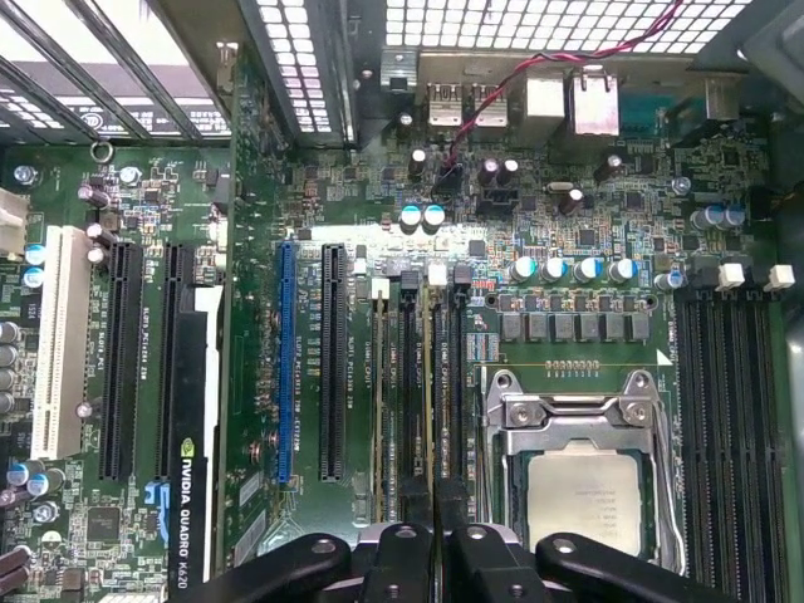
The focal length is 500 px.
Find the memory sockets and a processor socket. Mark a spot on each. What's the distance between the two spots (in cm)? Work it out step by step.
Memory sockets: pixel (405, 388), depth ≈ 19.4 cm
Processor socket: pixel (582, 484), depth ≈ 18.8 cm
Gap in the image plane ≈ 7.6 cm
Depth gap = 19.4 - 18.8 = 0.6 cm
Straight-line distance = √(gap in the image plane² + depth gap²) = √(7.6² + 0.6²) = 7.6 cm
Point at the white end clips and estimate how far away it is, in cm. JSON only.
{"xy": [439, 274], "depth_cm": 18.4}
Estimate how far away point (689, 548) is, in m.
0.193
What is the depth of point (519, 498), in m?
0.189
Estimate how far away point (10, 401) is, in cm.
18.7
